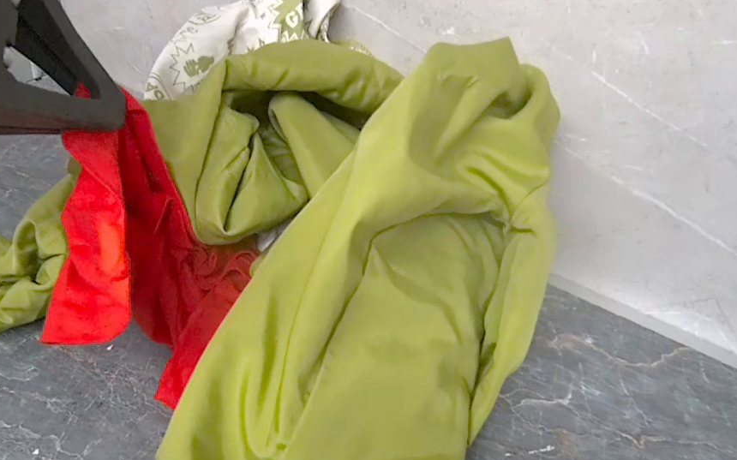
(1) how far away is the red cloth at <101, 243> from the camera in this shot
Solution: Roughly 24.1 cm.
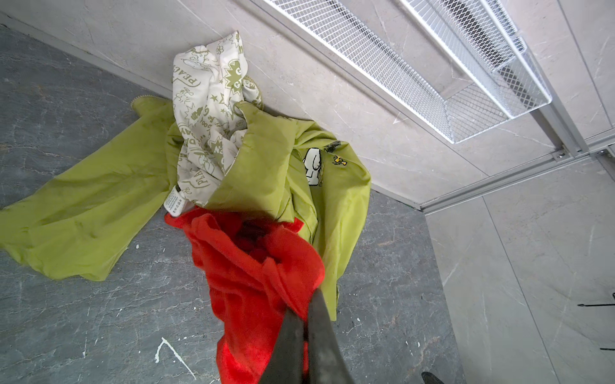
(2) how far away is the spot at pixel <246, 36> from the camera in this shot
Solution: Roughly 36.7 cm.
